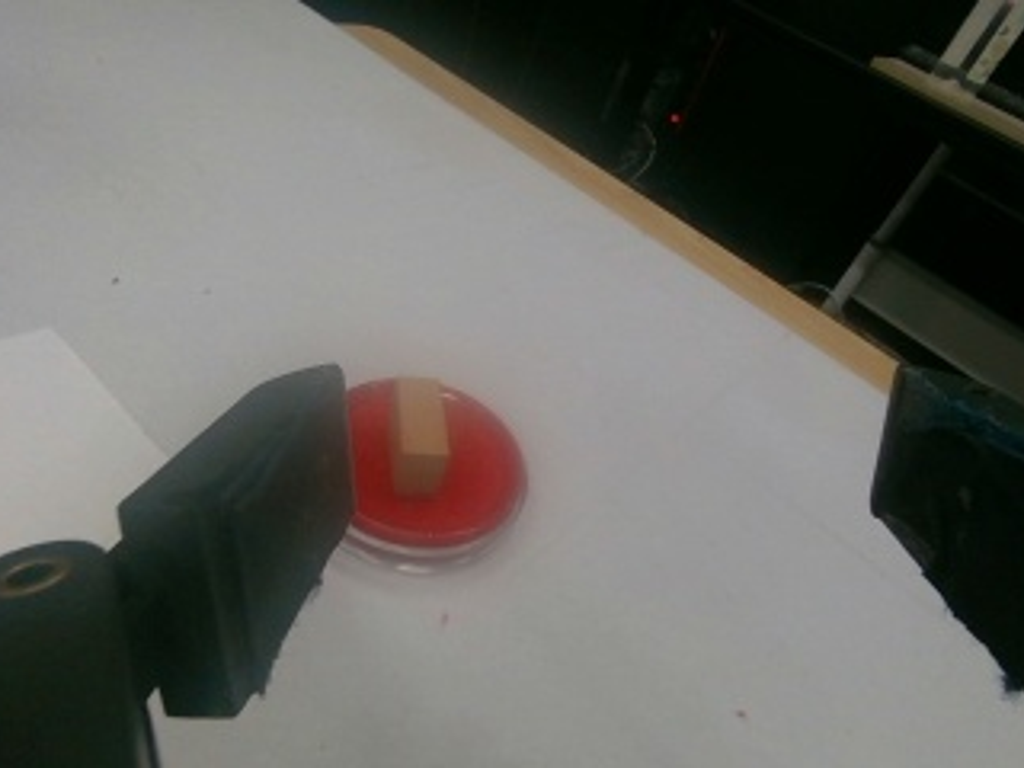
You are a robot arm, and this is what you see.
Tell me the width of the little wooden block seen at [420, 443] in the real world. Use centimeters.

Looks like 1.7 centimeters.

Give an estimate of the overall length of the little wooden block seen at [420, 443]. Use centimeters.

Maybe 3.9 centimeters.

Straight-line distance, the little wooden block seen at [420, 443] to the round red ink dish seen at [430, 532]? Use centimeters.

I get 2.9 centimeters.

